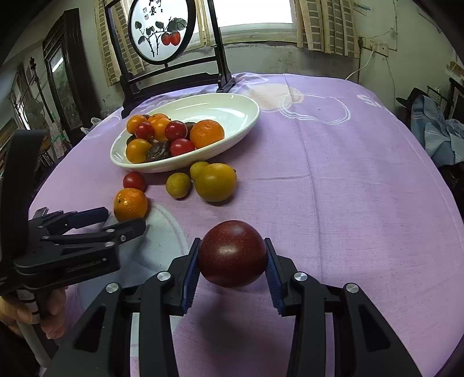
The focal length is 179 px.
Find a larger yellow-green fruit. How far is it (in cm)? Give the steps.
Location: (215, 181)
Opposite edges: (194, 182), (237, 182)
Apparent size = 237 - 194 = 43 px
True size ≈ 4.0 cm
Distance from the camera = focal length * true size / apparent size = 179 * 4.0 / 43 = 16.7 cm
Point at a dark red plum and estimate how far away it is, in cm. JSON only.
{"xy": [233, 253], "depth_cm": 9.0}
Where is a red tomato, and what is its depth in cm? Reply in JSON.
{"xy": [134, 180], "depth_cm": 19.2}
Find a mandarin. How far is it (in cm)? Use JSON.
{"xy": [130, 204], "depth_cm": 16.0}
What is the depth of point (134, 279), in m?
0.133
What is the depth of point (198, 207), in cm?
17.9
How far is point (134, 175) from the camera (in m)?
0.194
